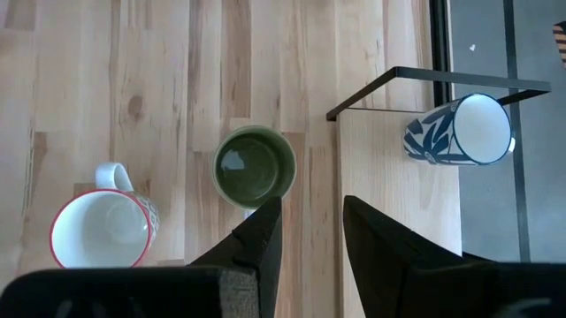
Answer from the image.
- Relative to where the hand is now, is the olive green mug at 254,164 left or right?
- Should be left.
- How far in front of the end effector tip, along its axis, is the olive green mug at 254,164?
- Something like 280mm.
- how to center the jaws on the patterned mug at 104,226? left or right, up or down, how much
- Slide 238mm to the left and 145mm down.
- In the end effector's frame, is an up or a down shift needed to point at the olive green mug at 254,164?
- It's down in the gripper's frame.
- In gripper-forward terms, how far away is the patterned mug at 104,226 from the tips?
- 204mm from the fingertips.
